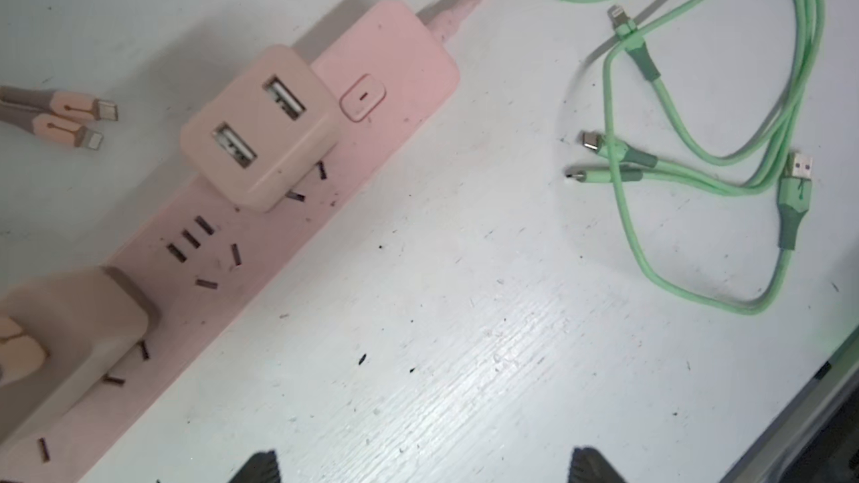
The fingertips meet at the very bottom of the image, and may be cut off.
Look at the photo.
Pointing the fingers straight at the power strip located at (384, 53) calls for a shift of 18 mm to the left and 63 mm up.
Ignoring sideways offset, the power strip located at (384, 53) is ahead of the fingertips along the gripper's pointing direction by 123 mm.
